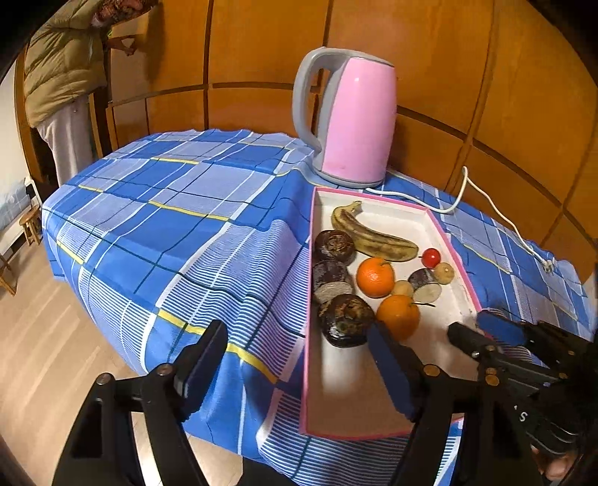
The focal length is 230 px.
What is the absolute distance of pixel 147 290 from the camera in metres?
0.197

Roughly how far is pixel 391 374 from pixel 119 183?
55.1 cm

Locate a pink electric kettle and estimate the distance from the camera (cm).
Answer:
(351, 120), 30.4 cm

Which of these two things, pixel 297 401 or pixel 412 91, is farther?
pixel 412 91

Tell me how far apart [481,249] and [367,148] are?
27.5cm

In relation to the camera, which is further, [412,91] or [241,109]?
[241,109]

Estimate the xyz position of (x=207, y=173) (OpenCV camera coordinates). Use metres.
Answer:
(-0.168, -0.163, 0.388)

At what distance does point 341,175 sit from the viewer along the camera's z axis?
371 mm

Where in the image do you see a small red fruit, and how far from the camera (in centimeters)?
(431, 258), 24.6 centimeters

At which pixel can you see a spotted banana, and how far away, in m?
(373, 236), 0.248 m

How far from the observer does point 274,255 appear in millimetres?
217

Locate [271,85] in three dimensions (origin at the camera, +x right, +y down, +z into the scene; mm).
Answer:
(-70, -472, 484)

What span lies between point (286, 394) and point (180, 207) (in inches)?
11.49

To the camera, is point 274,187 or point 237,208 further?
point 274,187

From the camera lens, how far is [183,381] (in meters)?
0.066

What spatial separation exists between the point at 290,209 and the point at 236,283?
12.0 cm

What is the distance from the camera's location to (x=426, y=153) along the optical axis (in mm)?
441

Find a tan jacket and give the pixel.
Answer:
(63, 64)

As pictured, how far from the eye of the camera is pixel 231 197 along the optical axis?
33.5 cm

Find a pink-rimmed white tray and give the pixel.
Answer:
(461,277)

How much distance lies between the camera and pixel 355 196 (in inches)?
12.50

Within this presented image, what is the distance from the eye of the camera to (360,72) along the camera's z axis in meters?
0.250
